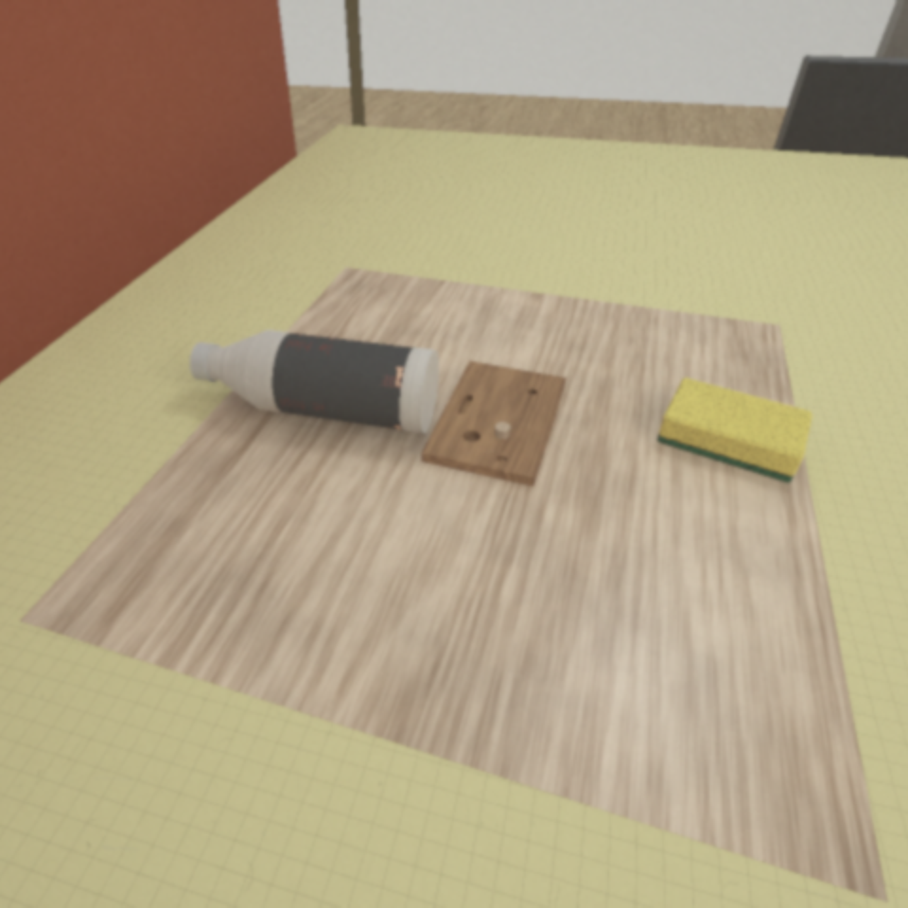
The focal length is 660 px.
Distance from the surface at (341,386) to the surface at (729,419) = 27 cm
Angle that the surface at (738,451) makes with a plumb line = 0°
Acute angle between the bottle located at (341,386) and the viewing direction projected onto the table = 80°
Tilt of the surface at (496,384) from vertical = 90°
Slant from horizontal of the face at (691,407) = 0°
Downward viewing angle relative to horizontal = 41°
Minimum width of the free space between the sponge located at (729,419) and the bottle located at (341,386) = 17 cm
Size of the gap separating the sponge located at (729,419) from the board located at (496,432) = 8 cm
